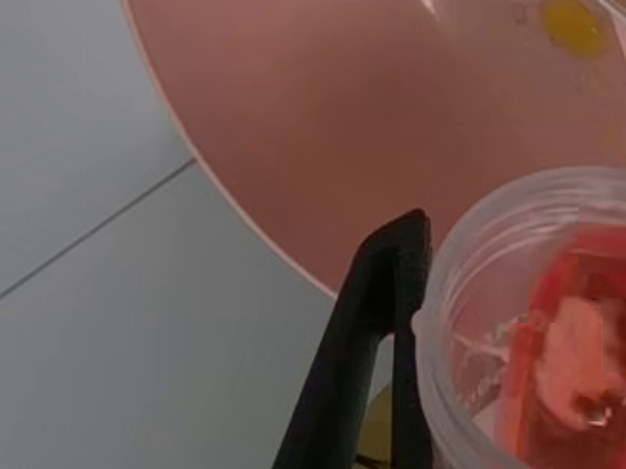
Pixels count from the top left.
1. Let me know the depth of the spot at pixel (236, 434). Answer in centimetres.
65.9 cm.
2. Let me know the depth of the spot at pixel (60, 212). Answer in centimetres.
40.5 cm.
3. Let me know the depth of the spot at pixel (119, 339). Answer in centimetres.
48.7 cm.
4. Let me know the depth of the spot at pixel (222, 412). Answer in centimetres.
62.4 cm.
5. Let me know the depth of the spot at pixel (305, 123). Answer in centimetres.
28.9 cm.
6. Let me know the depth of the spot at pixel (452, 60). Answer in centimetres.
28.2 cm.
